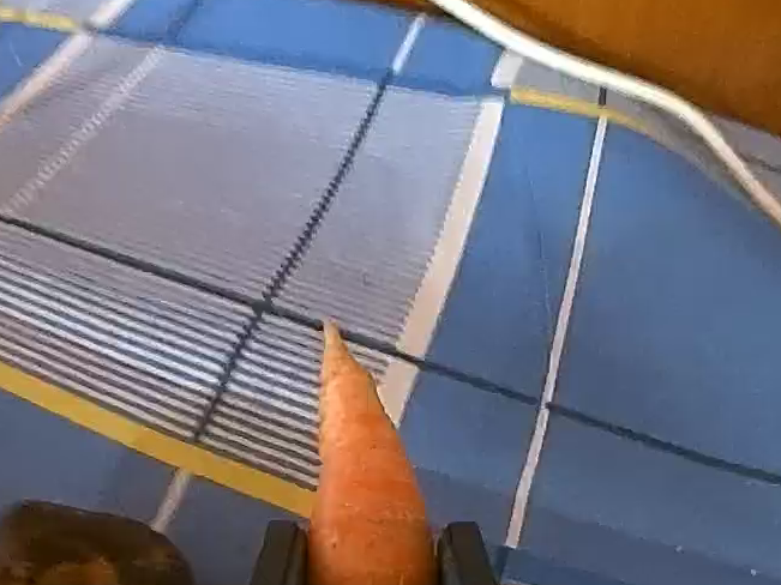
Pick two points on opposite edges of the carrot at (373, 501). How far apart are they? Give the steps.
True size ≈ 1.8 cm
Endpoints: (312, 501), (425, 501)
Apparent size = 425 - 312 = 113 px
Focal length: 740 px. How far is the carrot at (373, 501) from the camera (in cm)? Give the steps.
Distance from the camera = focal length × true size / apparent size = 740 × 1.8 / 113 = 11.8 cm
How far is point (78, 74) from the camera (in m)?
0.257
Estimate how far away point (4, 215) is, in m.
0.212
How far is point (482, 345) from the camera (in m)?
0.196
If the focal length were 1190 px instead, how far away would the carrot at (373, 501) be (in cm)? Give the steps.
Distance from the camera = focal length × true size / apparent size = 1190 × 1.8 / 113 = 19.0 cm
